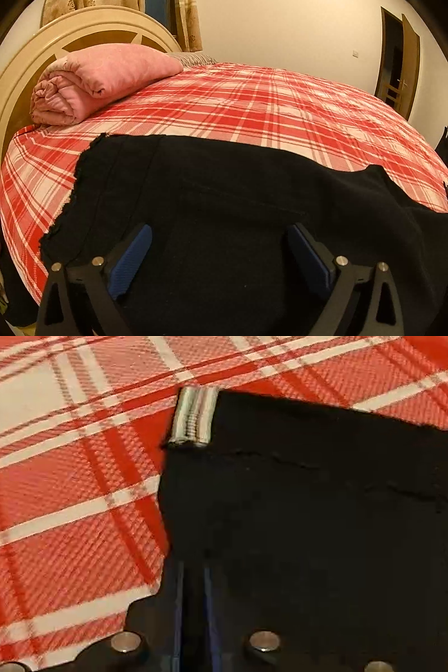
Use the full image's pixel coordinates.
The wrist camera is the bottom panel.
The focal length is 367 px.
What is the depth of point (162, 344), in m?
0.19
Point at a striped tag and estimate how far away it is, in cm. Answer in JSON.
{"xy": [193, 418], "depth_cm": 15.7}
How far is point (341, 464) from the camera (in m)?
0.14
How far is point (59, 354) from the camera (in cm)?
19.1
